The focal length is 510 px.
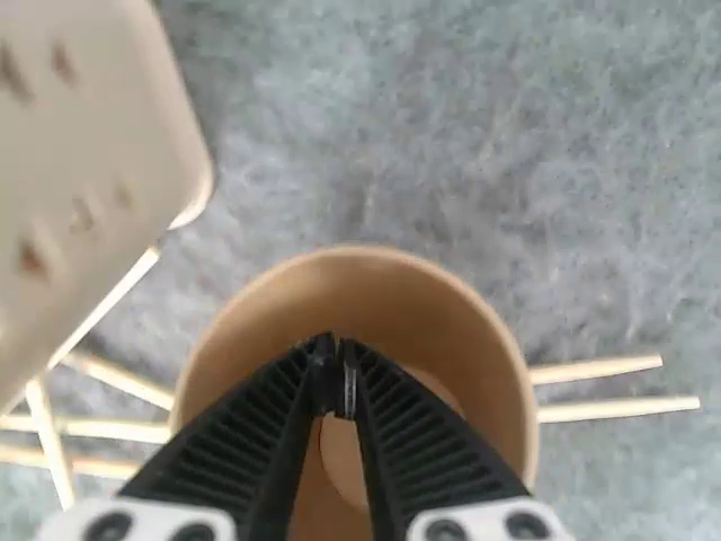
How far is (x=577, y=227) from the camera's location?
0.508ft

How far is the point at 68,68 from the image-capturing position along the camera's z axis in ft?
0.319

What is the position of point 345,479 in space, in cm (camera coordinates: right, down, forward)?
(-1.0, 8.1, 19.9)

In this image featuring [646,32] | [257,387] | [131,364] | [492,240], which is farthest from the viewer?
[131,364]

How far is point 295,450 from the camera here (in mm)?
103

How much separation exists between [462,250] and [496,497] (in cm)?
8.9

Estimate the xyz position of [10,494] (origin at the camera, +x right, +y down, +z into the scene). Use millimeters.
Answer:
(-161, 99, 224)

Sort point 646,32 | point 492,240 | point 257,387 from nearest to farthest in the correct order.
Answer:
point 257,387 < point 646,32 < point 492,240

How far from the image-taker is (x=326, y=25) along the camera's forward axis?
0.434ft

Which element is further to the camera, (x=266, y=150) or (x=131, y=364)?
(x=131, y=364)

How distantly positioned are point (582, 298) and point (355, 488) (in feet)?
0.370

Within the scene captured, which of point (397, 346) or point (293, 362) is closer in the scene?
point (293, 362)

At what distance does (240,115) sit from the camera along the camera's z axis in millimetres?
144

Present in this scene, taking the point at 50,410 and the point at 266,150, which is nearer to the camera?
the point at 266,150

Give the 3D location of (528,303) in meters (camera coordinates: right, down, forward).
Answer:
(0.052, 0.010, 0.168)

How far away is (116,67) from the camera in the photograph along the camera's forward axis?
0.378 feet

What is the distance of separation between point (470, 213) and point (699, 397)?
113mm

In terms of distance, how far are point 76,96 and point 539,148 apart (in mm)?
114

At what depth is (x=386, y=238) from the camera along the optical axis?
0.160 meters

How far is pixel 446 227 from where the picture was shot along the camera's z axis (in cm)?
15.7

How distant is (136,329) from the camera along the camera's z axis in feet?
0.587

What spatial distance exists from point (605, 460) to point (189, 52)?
0.203m

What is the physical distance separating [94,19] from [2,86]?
3.9cm
